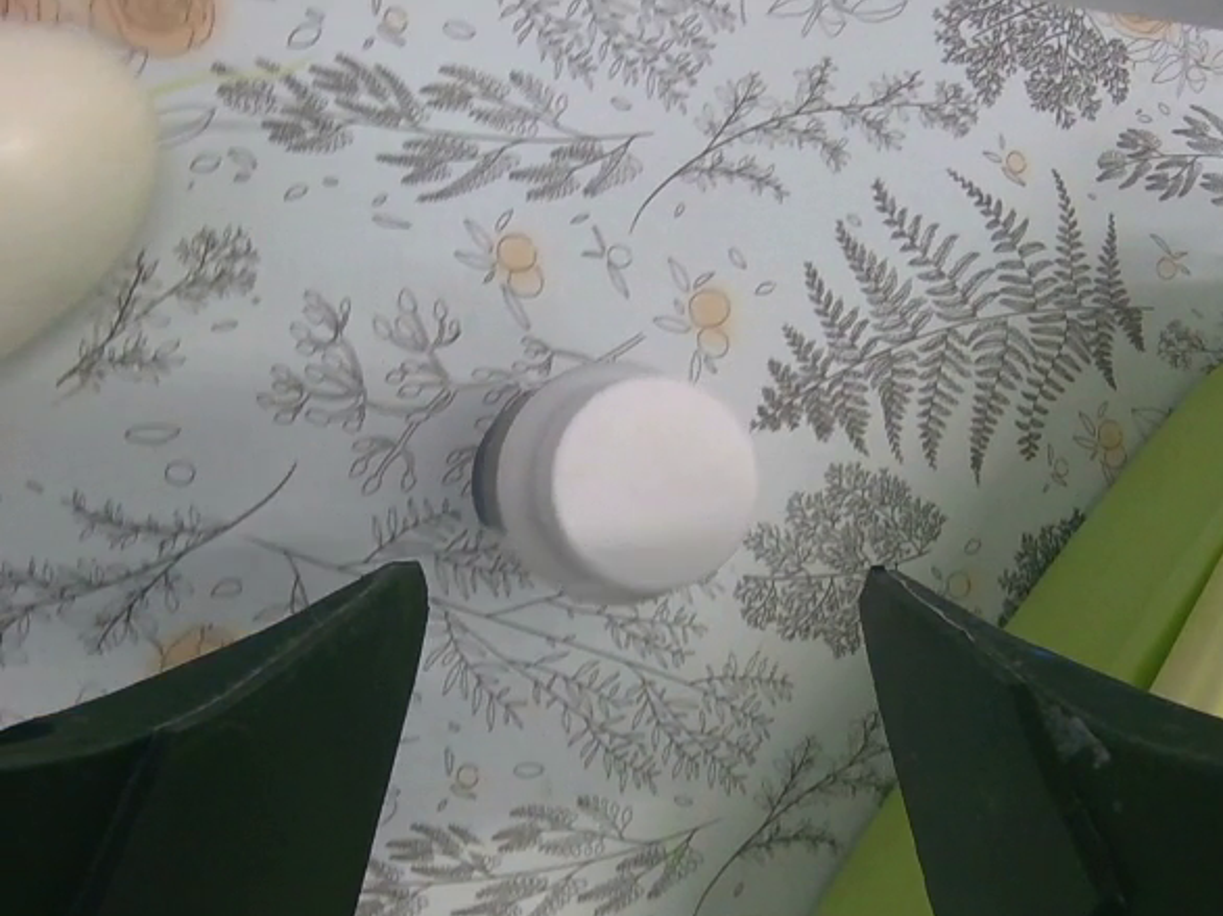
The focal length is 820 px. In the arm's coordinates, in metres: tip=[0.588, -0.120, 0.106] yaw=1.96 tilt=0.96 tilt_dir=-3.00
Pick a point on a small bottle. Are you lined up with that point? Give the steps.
Small bottle: pixel (629, 491)
Going straight down, the gripper lands at: (643, 586)
Gap right in the image ~ -0.006 m
Gap up in the image ~ 0.018 m
Image right, in the arm's axes = (cos(yaw), sin(yaw)) = (cos(1.96), sin(1.96)) = (-0.379, 0.925)
Image up, in the arm's axes = (-sin(yaw), cos(yaw)) = (-0.925, -0.379)
Move = gap right * image right + gap up * image up = -0.006 * (-0.379, 0.925) + 0.018 * (-0.925, -0.379) = (-0.014, -0.012) m
Goal = tip + move = (0.588, -0.120) + (-0.014, -0.012) = (0.574, -0.132) m
Distance to move = sqrt((-0.014)**2 + (-0.012)**2) = 0.018 m
Lined up (within 0.02 m)? 0.018 < 0.02, so yes
